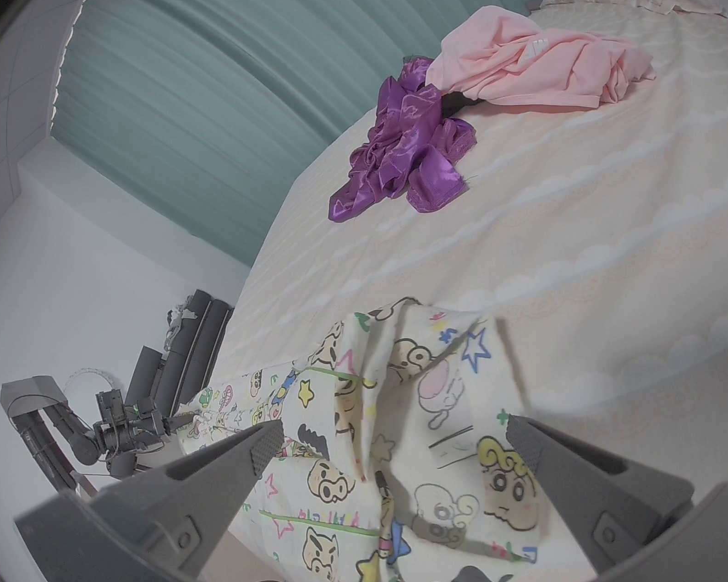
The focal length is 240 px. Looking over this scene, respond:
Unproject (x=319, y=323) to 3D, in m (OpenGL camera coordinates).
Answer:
(-0.055, -0.039, -0.290)

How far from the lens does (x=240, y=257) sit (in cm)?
225.4

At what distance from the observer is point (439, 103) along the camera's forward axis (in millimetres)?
284

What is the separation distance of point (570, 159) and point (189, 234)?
8.444 ft

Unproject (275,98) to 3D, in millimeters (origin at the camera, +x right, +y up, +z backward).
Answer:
(-547, 1141, -1153)

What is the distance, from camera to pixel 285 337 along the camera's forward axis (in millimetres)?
343

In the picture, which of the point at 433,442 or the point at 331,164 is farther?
the point at 331,164

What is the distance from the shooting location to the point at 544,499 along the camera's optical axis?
67 mm

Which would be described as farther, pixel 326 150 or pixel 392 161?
pixel 326 150

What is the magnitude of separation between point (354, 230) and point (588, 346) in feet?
1.03

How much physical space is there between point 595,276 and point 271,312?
0.46 m

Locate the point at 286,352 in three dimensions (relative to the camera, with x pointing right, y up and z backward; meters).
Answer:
(-0.110, -0.085, -0.318)

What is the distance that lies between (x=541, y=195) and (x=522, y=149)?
81 mm

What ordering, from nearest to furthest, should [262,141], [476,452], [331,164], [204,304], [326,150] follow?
[476,452] → [331,164] → [326,150] → [262,141] → [204,304]

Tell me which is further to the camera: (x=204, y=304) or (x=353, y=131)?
(x=204, y=304)

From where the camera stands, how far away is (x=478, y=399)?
119 millimetres

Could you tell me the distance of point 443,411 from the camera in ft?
0.42

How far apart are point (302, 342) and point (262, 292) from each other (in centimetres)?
31.9

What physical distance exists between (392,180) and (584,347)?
0.30m

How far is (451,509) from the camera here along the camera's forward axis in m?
0.09

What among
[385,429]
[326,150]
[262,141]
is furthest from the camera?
[262,141]

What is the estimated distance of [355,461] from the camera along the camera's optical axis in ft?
0.39

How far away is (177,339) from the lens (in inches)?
62.73
